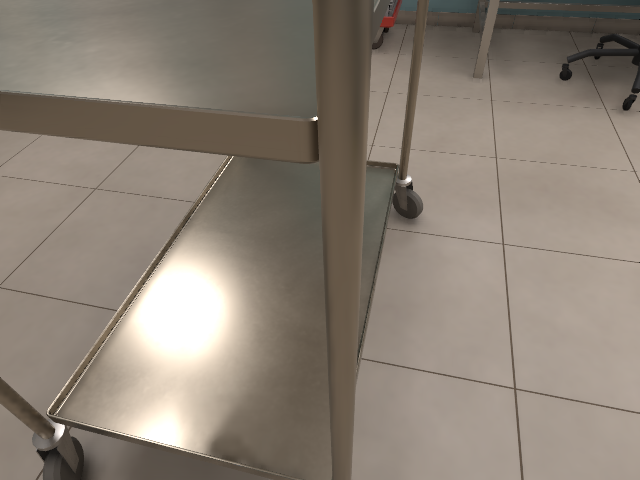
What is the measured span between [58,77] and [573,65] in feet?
7.89

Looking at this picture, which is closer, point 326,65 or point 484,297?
point 326,65

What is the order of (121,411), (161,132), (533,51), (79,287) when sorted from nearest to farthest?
(161,132) < (121,411) < (79,287) < (533,51)

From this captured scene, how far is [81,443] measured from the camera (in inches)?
34.82

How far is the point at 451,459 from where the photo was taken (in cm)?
83.8

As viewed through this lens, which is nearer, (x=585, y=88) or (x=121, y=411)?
(x=121, y=411)

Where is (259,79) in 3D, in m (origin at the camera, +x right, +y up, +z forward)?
(-0.042, 0.113, 0.304)

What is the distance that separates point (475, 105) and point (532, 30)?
1026mm

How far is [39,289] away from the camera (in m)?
1.19

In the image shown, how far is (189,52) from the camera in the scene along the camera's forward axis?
0.34 metres

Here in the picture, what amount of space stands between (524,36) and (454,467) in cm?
238.9

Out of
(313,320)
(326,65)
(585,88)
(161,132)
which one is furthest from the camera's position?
(585,88)

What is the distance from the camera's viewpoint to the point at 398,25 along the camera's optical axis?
2603 millimetres

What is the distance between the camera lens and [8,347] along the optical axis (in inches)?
41.60

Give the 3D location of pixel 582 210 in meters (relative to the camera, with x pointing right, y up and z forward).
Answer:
(0.815, 0.092, 1.346)

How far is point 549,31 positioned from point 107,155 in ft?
7.91

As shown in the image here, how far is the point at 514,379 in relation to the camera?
3.129ft

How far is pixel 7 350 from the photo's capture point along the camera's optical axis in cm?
105.1

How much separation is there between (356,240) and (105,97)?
196mm

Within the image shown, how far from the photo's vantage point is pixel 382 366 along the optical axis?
3.234 ft

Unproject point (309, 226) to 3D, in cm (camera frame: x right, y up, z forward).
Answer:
(-2.6, 3.4, 107.9)

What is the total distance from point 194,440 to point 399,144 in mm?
1276

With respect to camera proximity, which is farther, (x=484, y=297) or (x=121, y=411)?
(x=484, y=297)
